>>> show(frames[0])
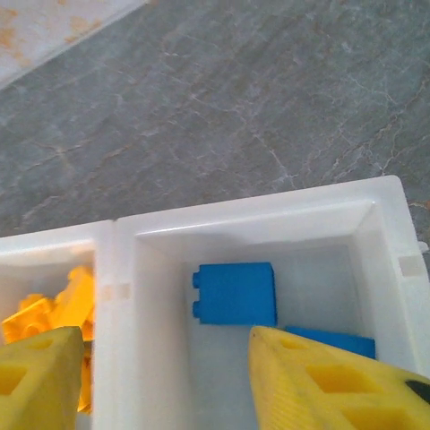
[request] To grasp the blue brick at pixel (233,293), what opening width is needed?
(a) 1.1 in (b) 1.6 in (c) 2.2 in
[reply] (b)
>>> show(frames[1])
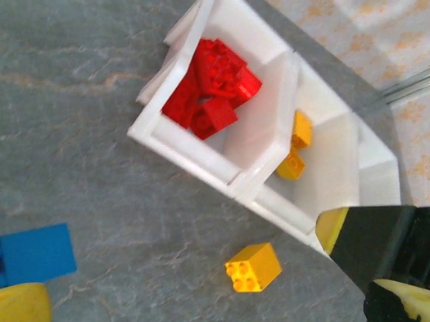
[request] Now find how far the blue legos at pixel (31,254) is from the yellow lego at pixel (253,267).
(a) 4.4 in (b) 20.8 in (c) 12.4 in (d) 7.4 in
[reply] (d)
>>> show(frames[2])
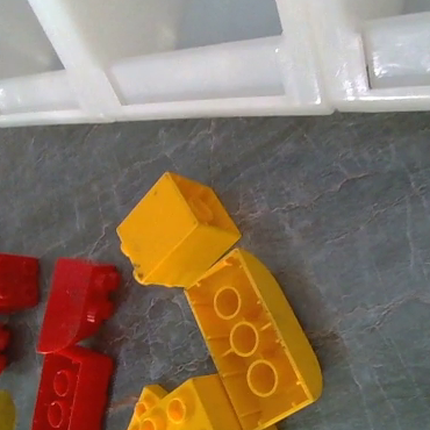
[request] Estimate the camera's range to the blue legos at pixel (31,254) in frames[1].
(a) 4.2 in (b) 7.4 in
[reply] (b)
